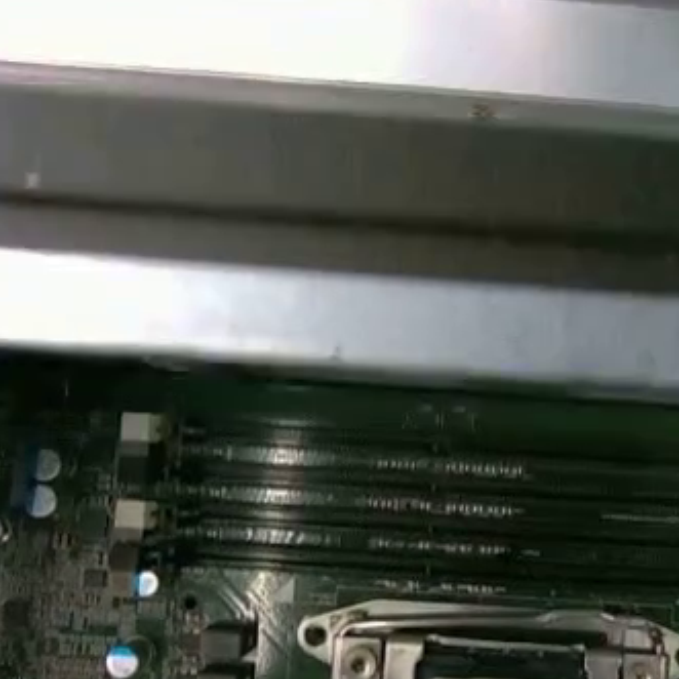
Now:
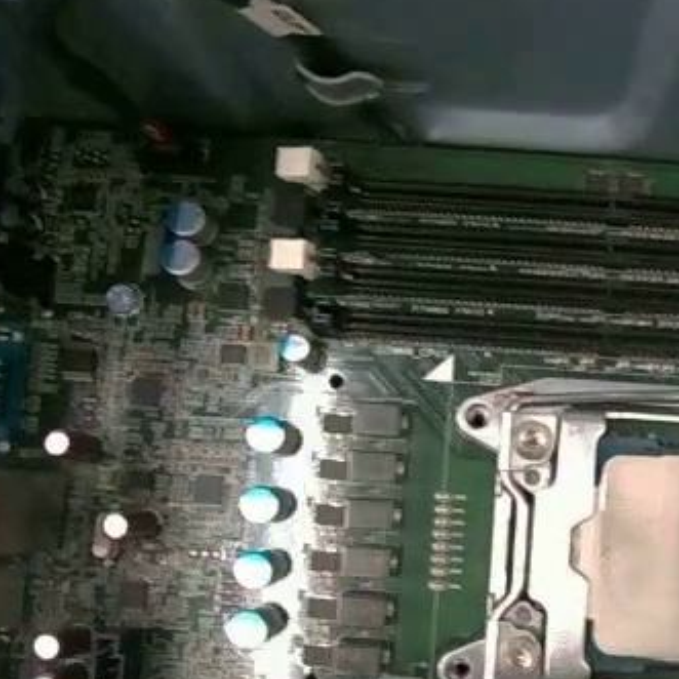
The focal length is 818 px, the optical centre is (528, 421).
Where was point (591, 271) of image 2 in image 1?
[418, 502]
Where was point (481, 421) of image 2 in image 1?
[318, 639]
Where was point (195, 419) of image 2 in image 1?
[63, 637]
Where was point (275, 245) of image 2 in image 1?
[120, 505]
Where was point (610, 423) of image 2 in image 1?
[429, 646]
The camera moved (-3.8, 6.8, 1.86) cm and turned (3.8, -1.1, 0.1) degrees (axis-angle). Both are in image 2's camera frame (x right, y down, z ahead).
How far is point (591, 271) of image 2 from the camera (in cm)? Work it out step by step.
In image 1: (418, 502)
Lens distortion: small
With the camera's turn undone = (418, 502) rotated by (-3.8, 1.1, -0.1) degrees = (433, 557)
Shift in y = 557 - 271 = 286 px
Pixels from centre = 557 - 421 = 136 px
Depth = (focal length × move down - pixels from centre × move ahead) / shift = (818 × 6.8 - 136 × 1.86) / 286 = (5562.4 - 252.96) / 286 = 5309.44 / 286 = 18.6 cm
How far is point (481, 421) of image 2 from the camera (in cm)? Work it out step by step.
In image 1: (318, 639)
Lens distortion: small
With the camera's turn undone = (318, 639) rotated by (-3.8, 1.1, -0.1) degrees = (331, 697)
Shift in y = 697 - 421 = 276 px
Pixels from centre = 697 - 421 = 276 px
Depth = (focal length × move down - pixels from centre × move ahead) / shift = (818 × 6.8 - 276 × 1.86) / 276 = (5562.4 - 513.36) / 276 = 5049.04 / 276 = 18.3 cm
